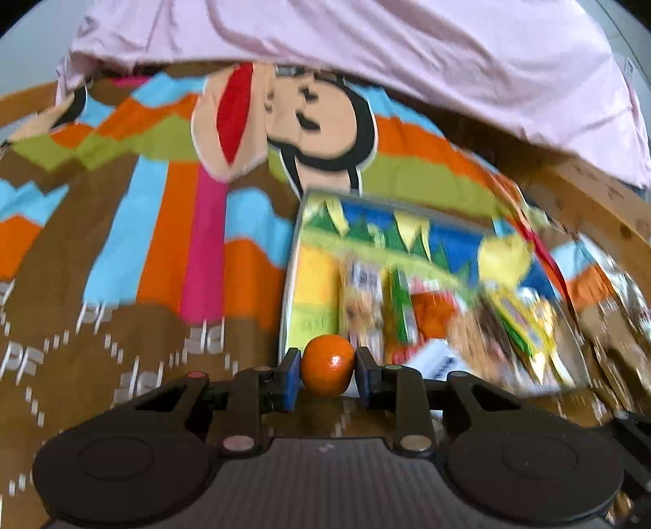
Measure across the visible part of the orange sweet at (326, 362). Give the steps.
True size ≈ 3.0 cm
Opposite edges: (321, 396), (332, 334)
Size in pixels = √((332 - 321)² + (396 - 334)²) = 63 px
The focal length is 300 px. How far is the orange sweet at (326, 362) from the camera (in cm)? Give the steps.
Depth = focal length × true size / size in pixels = 300 × 3.0 / 63 = 14.3 cm
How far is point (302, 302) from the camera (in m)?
0.282
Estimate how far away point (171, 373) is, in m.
0.171
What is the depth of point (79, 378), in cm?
13.6
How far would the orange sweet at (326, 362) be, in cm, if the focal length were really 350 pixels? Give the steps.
Depth = focal length × true size / size in pixels = 350 × 3.0 / 63 = 16.7 cm
